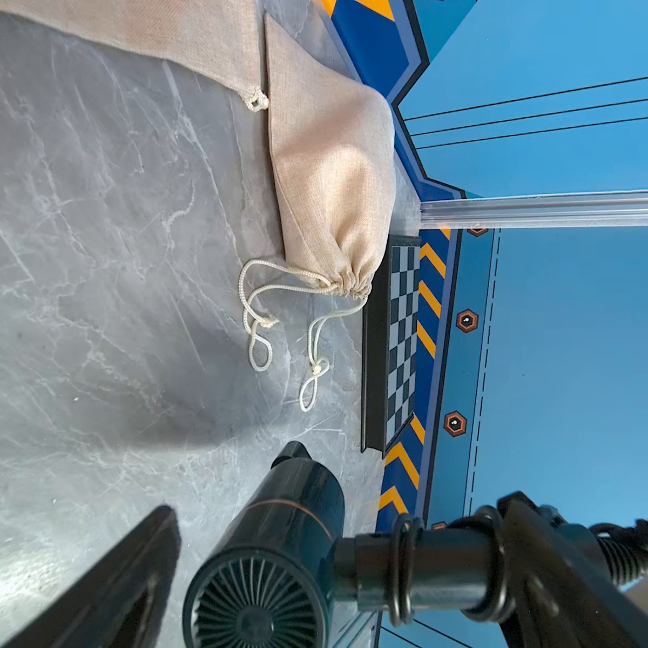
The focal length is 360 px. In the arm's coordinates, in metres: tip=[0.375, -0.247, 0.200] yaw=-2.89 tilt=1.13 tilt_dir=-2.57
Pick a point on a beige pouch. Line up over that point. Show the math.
Beige pouch: pixel (330, 122)
Where the gripper would land: (3, 397)
Offset right in the picture ≈ 0.238 m
Offset up in the picture ≈ 0.171 m
Picture right, in the arm's axes = (cos(yaw), sin(yaw)) = (cos(-2.89), sin(-2.89)) = (-0.969, -0.249)
Picture up, in the arm's axes = (-sin(yaw), cos(yaw)) = (0.249, -0.969)
Move = offset right × picture right + offset up × picture up = 0.238 × (-0.969, -0.249) + 0.171 × (0.249, -0.969) = (-0.188, -0.225) m
Target = tip + move = (0.375, -0.247) + (-0.188, -0.225) = (0.187, -0.472) m
Distance to move = √((-0.188)² + (-0.225)²) = 0.293 m
Lined up already (within 0.02 m)? 0.293 ≥ 0.02, so no
